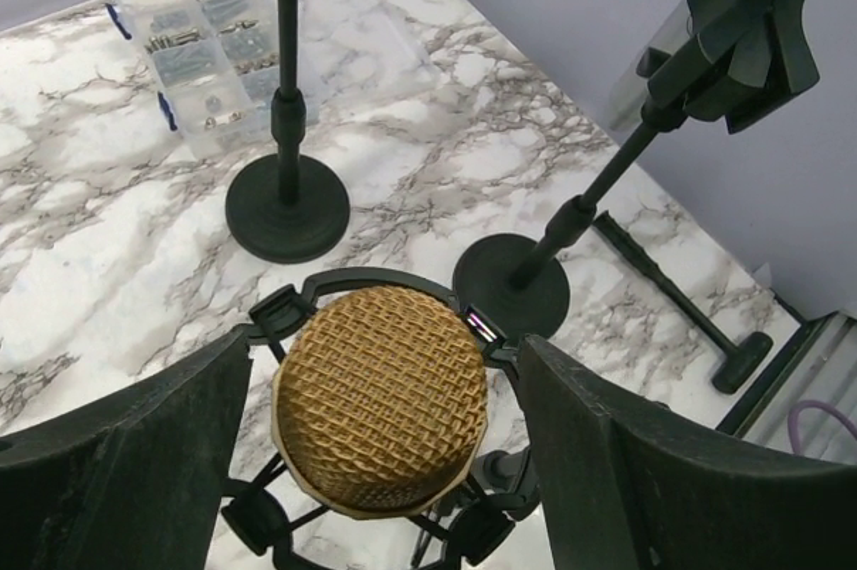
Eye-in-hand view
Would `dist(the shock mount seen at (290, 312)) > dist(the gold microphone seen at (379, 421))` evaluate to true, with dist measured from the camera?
yes

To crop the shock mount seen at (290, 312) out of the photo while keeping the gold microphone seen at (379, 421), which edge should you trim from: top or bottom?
top

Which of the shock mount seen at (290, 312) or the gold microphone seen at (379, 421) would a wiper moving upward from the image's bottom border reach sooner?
the gold microphone

